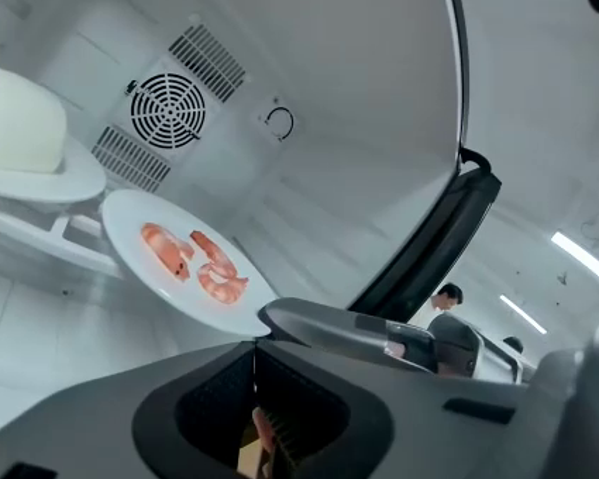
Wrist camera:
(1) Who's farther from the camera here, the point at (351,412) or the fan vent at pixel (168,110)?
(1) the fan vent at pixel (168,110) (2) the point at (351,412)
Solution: (1)
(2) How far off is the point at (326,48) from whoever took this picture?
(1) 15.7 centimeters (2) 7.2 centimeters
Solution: (1)
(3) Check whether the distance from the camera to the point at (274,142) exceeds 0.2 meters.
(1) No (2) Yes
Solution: (2)
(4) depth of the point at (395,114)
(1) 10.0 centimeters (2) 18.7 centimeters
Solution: (2)
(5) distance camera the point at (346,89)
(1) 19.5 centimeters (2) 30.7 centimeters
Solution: (1)
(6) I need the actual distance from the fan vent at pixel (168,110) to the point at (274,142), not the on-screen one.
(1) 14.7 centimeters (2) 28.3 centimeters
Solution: (1)
